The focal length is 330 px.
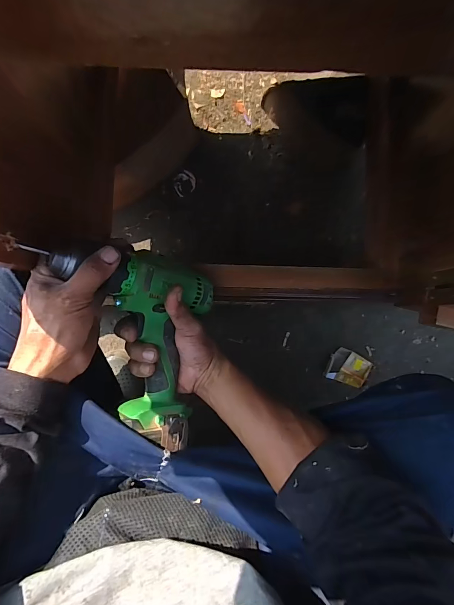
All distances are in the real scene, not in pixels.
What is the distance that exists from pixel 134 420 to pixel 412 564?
244 mm

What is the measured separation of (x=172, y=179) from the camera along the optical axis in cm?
66.1

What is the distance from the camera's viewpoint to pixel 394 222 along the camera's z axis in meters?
0.438

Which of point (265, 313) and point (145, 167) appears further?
point (265, 313)

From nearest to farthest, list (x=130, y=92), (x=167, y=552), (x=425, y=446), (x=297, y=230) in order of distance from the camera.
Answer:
(x=167, y=552) < (x=425, y=446) < (x=130, y=92) < (x=297, y=230)

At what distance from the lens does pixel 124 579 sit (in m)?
0.276

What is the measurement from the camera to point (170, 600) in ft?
0.889

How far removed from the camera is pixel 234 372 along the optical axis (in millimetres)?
367

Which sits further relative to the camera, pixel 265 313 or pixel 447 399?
pixel 265 313

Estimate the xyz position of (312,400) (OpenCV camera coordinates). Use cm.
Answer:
(16.0, 18.2, 61.5)

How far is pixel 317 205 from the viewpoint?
673 mm

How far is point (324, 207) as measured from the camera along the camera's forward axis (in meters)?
0.672

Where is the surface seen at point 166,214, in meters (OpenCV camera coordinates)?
(-0.121, -0.177, 0.660)

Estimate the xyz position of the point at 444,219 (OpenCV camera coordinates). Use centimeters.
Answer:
(23.7, -9.1, 36.0)

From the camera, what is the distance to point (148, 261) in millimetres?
336

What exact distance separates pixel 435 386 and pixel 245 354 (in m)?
0.350

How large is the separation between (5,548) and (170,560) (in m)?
0.145

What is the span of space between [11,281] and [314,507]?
328 millimetres

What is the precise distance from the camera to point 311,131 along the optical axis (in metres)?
0.635

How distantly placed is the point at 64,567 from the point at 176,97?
2.084 ft

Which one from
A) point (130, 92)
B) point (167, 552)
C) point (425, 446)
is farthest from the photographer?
point (130, 92)

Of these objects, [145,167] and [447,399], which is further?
[145,167]

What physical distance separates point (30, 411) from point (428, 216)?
0.450 metres
